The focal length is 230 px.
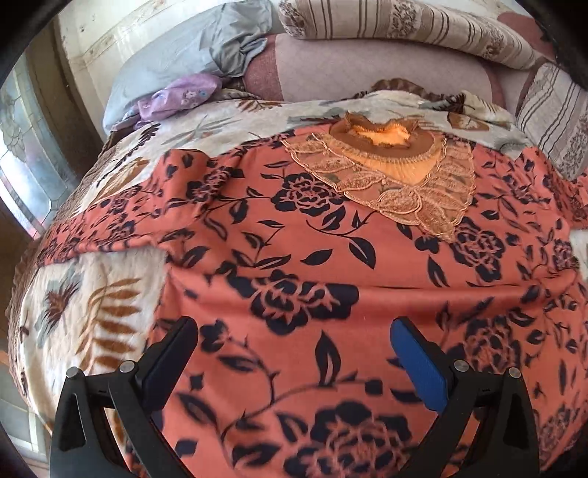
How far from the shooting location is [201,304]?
15.4 centimetres

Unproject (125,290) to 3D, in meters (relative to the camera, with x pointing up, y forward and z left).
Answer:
(-0.038, 0.178, 0.168)

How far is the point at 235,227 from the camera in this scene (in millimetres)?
203

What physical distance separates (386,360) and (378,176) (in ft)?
0.622

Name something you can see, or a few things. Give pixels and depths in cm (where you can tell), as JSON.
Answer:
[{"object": "orange garment", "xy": [294, 257], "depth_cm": 17.7}, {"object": "window", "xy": [22, 154]}]

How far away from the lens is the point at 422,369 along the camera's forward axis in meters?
0.071

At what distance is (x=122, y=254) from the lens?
0.211m

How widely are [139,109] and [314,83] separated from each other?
1.591 ft

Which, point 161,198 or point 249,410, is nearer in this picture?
point 249,410

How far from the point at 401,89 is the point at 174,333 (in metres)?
0.613

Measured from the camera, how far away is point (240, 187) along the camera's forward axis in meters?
0.242

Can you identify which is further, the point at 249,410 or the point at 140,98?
the point at 140,98

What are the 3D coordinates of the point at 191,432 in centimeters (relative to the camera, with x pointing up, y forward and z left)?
(-11.6, 10.0, 6.6)

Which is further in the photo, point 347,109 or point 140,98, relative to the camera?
point 140,98

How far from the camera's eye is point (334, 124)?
0.298 m

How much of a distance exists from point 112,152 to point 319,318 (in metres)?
0.720

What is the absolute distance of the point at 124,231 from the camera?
0.234m

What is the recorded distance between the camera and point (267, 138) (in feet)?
1.074
